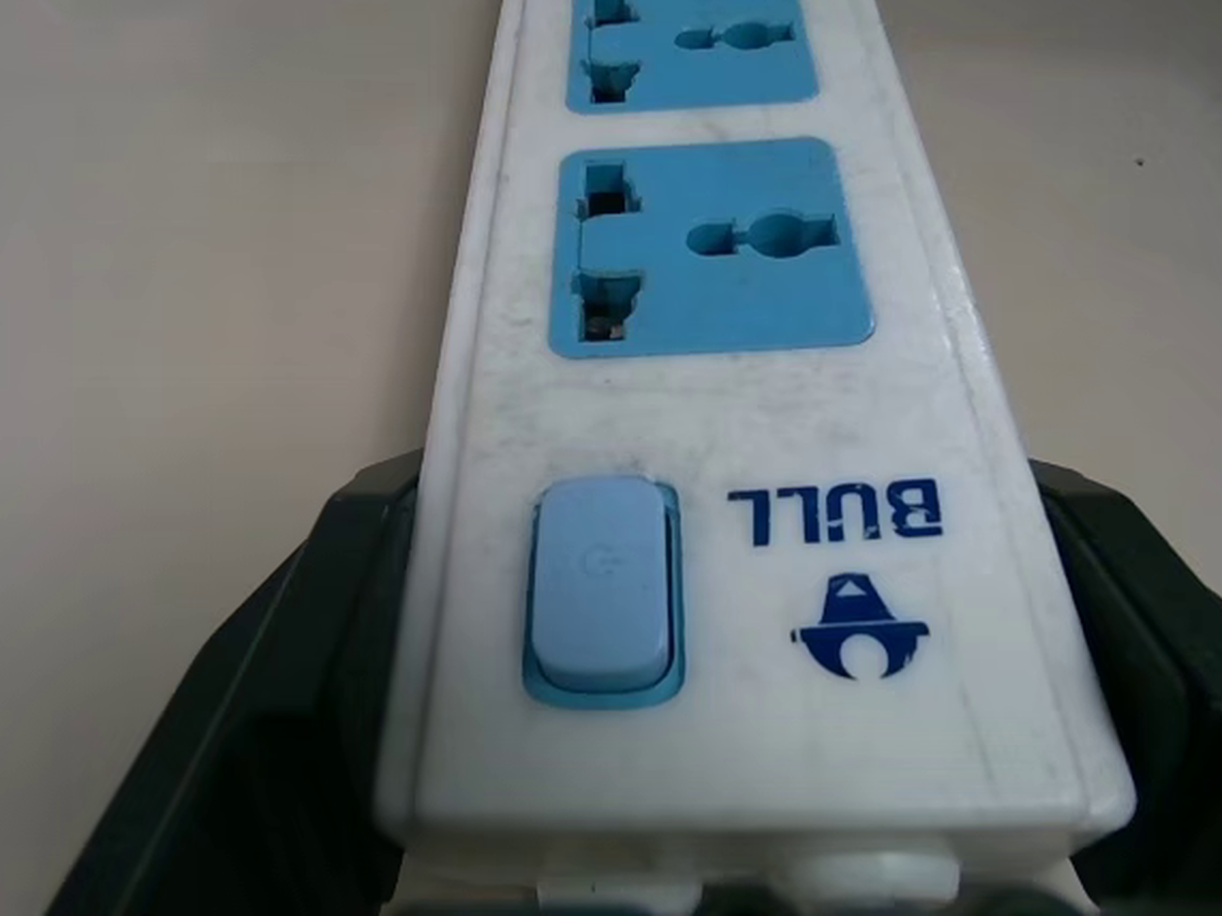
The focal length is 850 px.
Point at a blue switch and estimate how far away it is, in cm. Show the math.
Location: (604, 591)
Edge pixels: (603, 476), (603, 707)
Apparent size = 707 - 476 = 231 px
True size ≈ 1.9 cm
Depth = focal length × true size / apparent size = 850 × 1.9 / 231 = 7.0 cm
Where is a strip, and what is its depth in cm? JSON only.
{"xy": [718, 253], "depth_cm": 9.5}
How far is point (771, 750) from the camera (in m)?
0.06
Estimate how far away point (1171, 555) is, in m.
0.07
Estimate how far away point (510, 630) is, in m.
0.07
